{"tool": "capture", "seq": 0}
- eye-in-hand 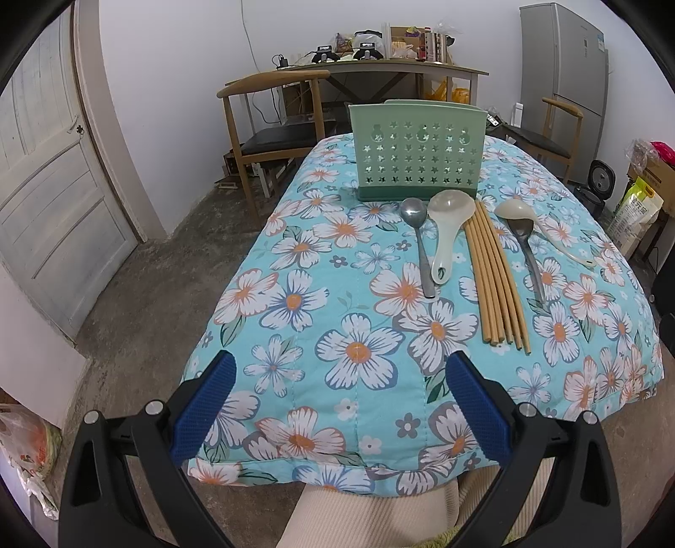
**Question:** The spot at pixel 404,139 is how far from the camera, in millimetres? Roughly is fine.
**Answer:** 286mm

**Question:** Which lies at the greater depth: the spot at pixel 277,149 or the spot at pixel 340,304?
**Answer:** the spot at pixel 277,149

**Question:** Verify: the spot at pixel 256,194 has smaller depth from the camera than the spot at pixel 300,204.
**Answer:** no

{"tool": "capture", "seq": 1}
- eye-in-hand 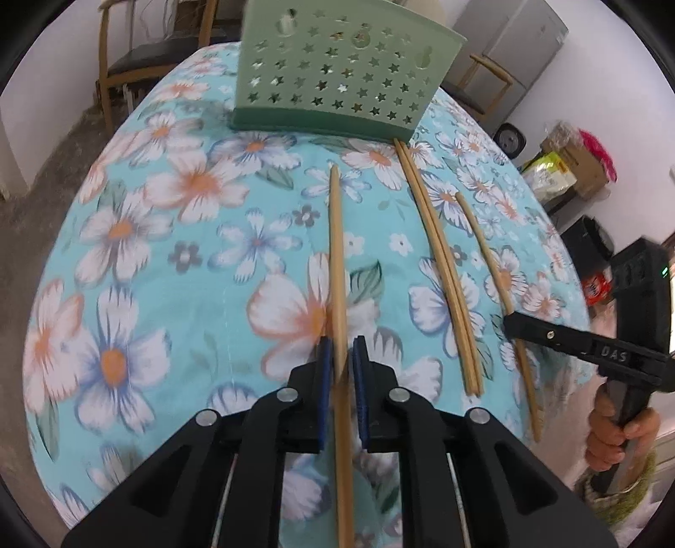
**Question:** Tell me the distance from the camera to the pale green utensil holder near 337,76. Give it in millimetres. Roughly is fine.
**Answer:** 160mm

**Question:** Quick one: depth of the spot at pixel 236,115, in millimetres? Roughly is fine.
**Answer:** 172mm

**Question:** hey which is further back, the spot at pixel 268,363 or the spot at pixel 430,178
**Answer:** the spot at pixel 430,178

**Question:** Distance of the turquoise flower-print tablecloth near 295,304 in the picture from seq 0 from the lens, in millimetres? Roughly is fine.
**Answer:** 230mm

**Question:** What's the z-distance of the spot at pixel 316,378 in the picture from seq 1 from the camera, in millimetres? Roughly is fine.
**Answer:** 88mm

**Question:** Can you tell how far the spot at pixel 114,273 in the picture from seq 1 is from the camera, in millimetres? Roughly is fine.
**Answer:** 95mm

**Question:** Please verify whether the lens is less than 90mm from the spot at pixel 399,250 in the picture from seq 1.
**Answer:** no

